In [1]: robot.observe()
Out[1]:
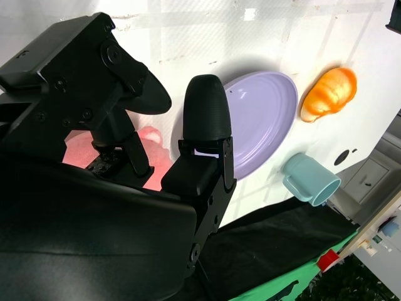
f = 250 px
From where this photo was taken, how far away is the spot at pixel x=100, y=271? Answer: 2.5 in
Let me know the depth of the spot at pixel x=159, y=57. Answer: 9.8 in
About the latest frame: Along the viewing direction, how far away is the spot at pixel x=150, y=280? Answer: 2.9 in
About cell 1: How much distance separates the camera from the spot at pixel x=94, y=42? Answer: 3.1 in
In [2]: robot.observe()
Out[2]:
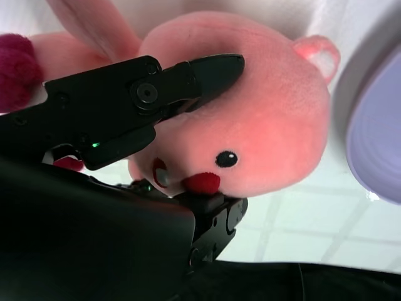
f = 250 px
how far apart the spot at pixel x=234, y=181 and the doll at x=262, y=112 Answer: 1.3 in
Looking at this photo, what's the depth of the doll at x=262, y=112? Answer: 4.4 in
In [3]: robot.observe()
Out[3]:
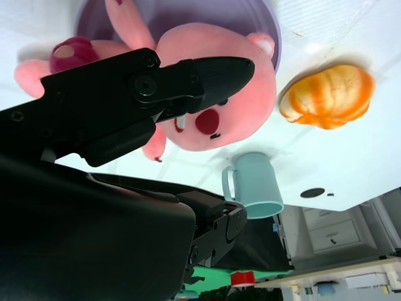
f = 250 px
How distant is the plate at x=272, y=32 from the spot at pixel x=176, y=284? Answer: 8.7 in
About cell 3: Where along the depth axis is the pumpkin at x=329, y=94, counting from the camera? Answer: 10.8 in
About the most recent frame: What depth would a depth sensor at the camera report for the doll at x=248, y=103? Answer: 7.7 in
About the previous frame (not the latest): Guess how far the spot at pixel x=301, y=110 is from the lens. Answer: 4.6 in
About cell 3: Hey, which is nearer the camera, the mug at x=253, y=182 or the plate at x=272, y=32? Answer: the plate
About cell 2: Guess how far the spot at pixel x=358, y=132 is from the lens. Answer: 7.3 in
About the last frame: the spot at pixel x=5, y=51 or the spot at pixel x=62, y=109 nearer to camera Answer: the spot at pixel x=62, y=109
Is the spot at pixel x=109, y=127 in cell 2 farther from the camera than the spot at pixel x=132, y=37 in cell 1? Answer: no
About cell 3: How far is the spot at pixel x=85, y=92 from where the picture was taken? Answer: 2.9 in
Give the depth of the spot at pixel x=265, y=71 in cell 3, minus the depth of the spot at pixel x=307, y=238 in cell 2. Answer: -5.0 in
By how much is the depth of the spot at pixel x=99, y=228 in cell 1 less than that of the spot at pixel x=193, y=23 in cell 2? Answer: 2.1 in
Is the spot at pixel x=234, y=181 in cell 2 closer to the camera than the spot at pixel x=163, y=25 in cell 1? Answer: yes
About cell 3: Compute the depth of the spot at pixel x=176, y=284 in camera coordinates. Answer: 3.2 in
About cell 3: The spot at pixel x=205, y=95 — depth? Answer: 3.9 in
